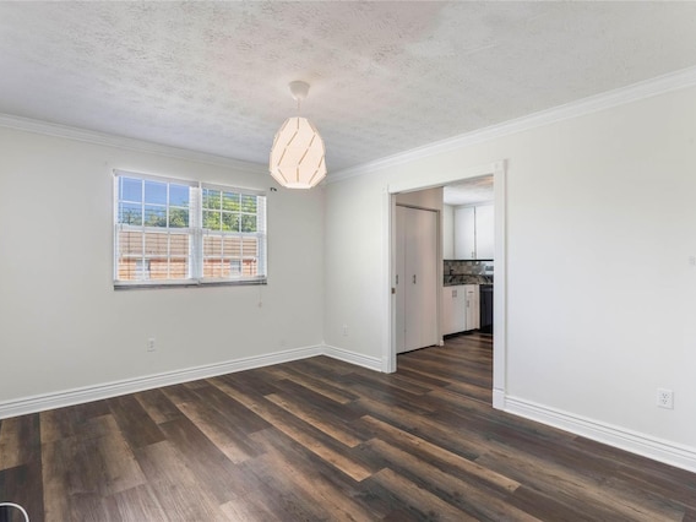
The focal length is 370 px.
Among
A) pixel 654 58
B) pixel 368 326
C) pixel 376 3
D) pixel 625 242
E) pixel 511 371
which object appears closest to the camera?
pixel 376 3

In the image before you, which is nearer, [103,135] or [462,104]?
[462,104]

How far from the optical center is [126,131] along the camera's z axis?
135 inches

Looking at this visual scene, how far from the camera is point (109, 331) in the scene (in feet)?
11.8

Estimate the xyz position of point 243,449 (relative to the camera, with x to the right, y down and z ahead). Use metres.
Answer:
(-0.74, 1.32, 2.60)

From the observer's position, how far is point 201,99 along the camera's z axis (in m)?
2.78

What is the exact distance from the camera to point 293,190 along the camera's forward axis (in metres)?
4.93

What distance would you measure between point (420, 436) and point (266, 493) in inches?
47.5

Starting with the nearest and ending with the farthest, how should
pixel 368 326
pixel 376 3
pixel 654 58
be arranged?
pixel 376 3 → pixel 654 58 → pixel 368 326

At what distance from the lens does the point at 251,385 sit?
3.91m

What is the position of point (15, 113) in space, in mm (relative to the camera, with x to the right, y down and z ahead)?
(-2730, -1211, 2987)

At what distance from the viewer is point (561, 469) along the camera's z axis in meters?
2.35

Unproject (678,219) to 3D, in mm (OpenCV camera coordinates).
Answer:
(2115, -263, 2423)

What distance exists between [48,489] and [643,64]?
4312 millimetres

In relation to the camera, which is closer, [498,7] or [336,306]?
[498,7]

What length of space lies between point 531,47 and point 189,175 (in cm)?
345

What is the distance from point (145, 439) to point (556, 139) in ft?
12.8

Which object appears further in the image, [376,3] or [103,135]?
[103,135]

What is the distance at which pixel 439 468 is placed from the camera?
2.35 m

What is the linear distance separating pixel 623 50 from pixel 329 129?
214 cm

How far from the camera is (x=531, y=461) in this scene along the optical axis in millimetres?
2447

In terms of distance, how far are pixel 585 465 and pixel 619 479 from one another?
0.61ft

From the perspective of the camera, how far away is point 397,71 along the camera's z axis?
7.79 ft
